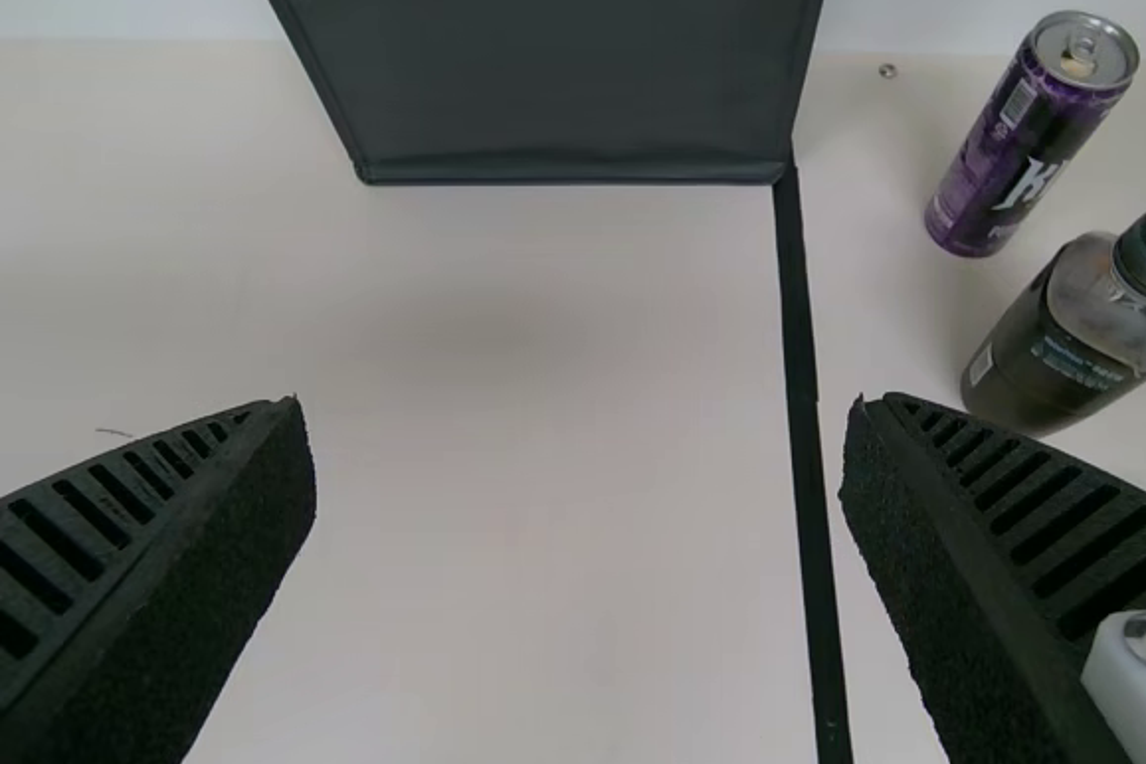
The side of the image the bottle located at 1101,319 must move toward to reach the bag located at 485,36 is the left.
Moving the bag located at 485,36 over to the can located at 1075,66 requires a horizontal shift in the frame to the right.
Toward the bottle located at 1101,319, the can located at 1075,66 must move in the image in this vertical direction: down.
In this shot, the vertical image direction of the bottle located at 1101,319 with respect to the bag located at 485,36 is down.
